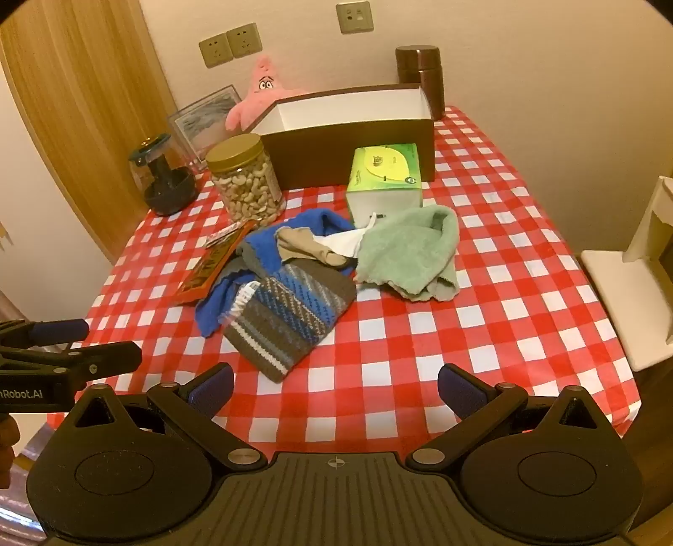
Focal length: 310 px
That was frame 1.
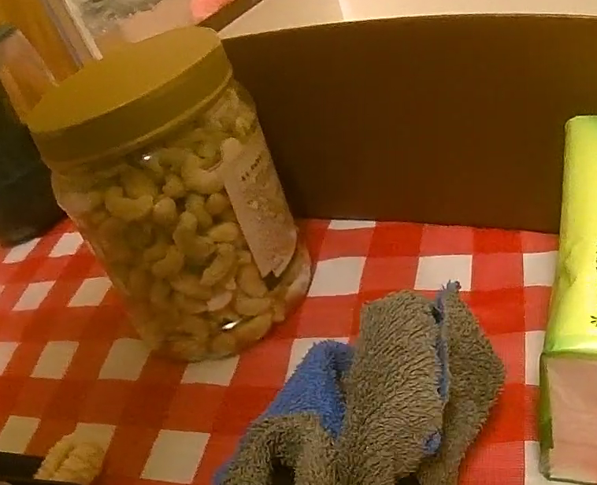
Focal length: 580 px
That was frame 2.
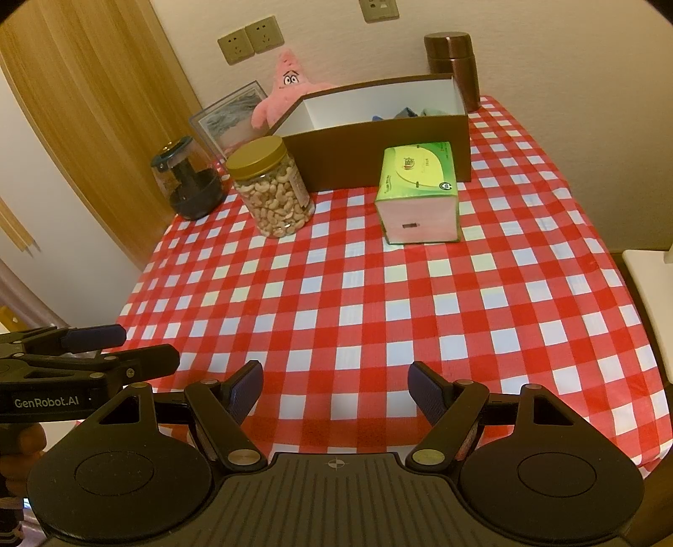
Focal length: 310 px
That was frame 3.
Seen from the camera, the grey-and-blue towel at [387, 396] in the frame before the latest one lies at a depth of 0.131 m.
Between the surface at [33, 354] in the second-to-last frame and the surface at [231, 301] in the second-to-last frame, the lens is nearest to the surface at [231, 301] in the second-to-last frame.
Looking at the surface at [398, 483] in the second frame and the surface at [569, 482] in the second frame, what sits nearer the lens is the surface at [398, 483] in the second frame.
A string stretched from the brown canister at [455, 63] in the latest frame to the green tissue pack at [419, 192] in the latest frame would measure 0.452 m.
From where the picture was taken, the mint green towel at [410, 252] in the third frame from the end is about 0.335 m away.
